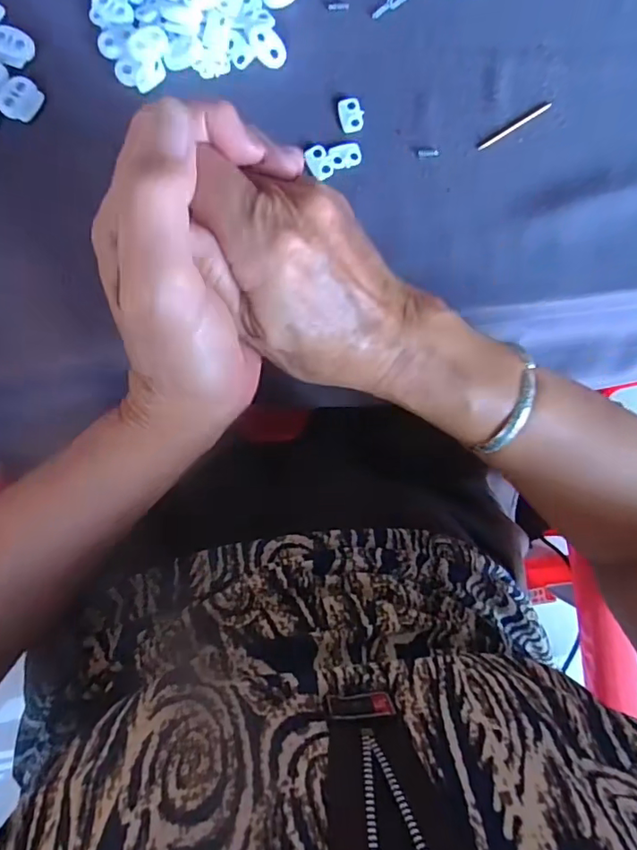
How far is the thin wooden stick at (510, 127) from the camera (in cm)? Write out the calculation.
Opposite edges: (477, 149), (551, 102)
Physical span ~ 5.3 cm
Span in pixels = sqrt((551 - 477)**2 + (149 - 102)**2) = 88 px
Focal length ~ 530 px
Distance = focal length * physical span / span in pixels = 530 * 5.3 / 88 = 31.9 cm
